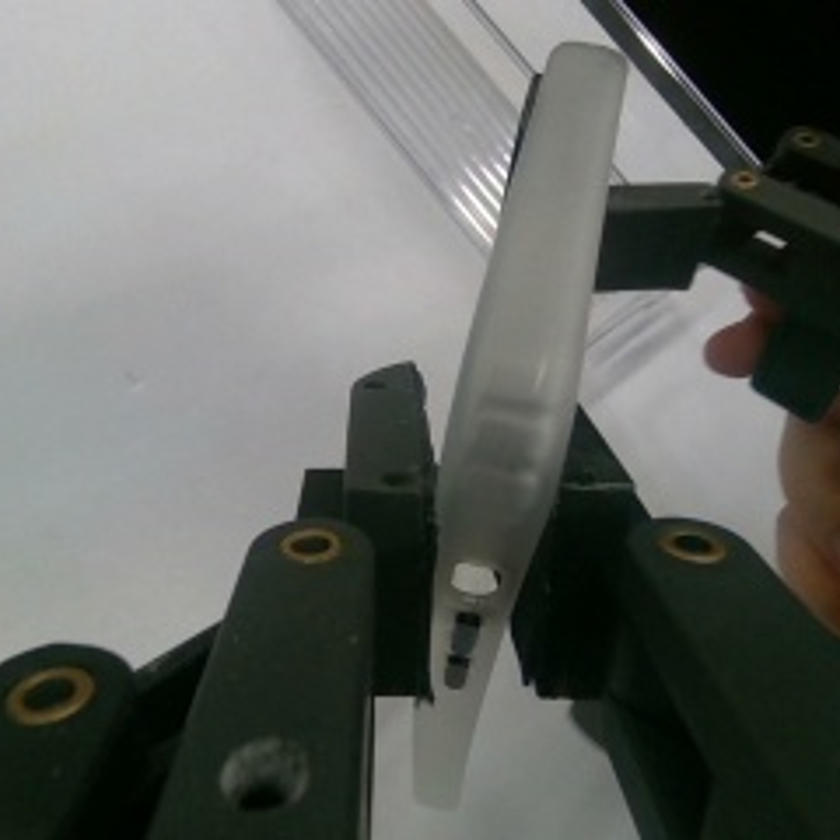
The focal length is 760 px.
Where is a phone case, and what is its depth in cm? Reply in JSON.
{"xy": [526, 351], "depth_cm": 7.5}
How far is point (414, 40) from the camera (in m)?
0.382
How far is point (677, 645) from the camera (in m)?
0.061
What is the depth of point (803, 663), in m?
0.056
